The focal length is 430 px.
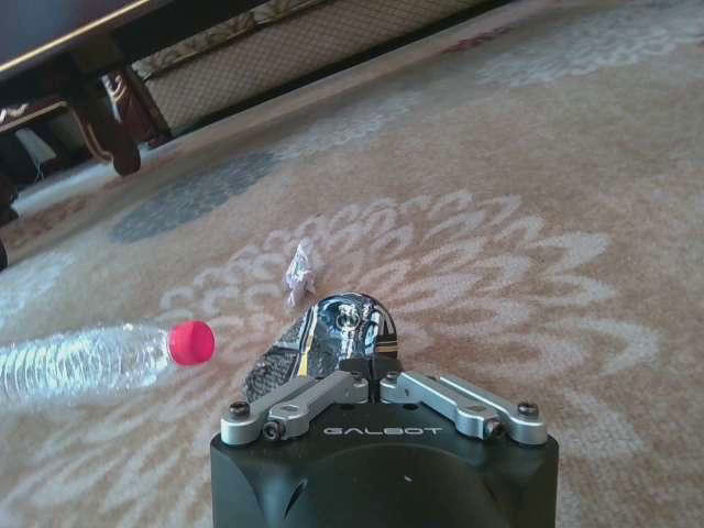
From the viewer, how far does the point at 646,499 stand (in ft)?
0.535

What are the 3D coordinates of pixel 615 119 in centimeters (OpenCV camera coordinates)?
(28.3, -15.6, 45.0)

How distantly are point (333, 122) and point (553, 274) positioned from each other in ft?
2.511

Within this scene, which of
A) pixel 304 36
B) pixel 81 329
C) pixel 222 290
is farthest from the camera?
pixel 304 36

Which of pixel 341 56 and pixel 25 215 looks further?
pixel 341 56

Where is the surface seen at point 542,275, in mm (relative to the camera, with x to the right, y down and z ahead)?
(132, 6, 289)

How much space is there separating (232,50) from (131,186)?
0.792m

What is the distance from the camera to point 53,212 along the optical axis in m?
1.379

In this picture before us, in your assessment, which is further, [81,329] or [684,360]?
[81,329]

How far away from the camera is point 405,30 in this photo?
1.717m

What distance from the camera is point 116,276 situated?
616 millimetres

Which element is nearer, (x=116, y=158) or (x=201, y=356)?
(x=201, y=356)

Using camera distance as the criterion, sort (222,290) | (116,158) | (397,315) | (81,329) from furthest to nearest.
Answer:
(116,158), (81,329), (222,290), (397,315)

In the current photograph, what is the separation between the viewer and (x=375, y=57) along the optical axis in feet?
5.852

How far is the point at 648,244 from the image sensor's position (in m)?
0.276

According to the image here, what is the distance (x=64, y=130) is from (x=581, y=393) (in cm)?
333.1

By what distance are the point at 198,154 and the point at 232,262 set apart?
911mm

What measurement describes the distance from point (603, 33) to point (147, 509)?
0.946 meters

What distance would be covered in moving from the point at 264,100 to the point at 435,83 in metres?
1.164

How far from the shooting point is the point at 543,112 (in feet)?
1.762

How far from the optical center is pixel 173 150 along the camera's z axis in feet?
5.346

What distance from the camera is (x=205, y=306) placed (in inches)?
17.06

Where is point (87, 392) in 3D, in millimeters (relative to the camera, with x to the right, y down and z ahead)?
(-214, 103, 351)
